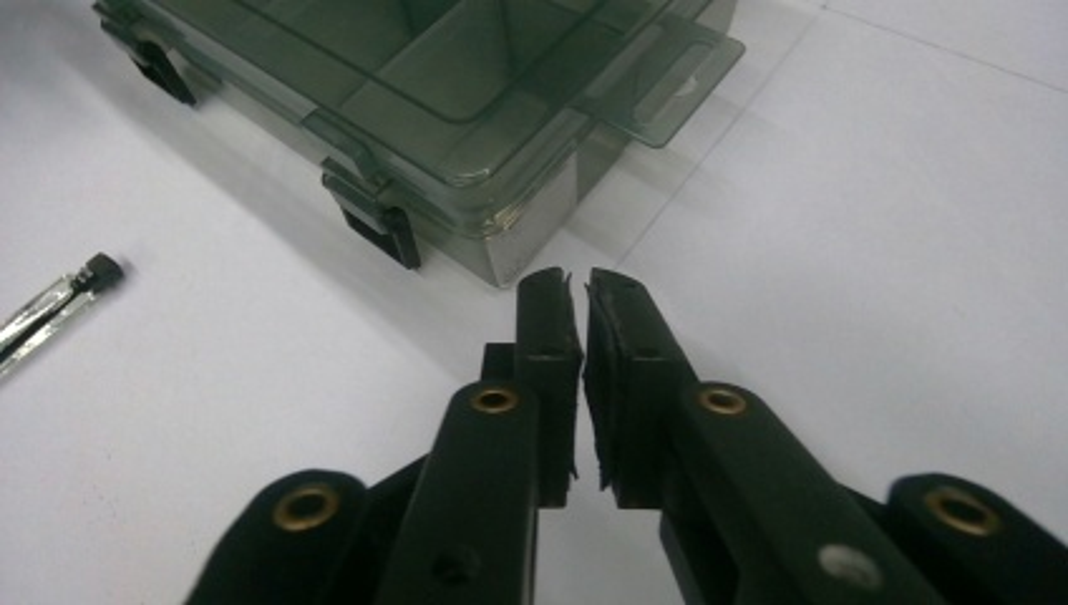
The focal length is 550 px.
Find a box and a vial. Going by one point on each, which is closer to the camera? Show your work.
Box: at (416, 86), depth ≈ 13.3 cm
Vial: at (56, 303), depth ≈ 16.2 cm
Comparison: 13.3 < 16.2
Closer to the camera: box
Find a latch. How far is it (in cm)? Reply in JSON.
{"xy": [381, 228], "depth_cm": 14.0}
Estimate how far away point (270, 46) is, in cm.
13.6
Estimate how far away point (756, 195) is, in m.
0.16
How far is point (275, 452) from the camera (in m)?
0.14
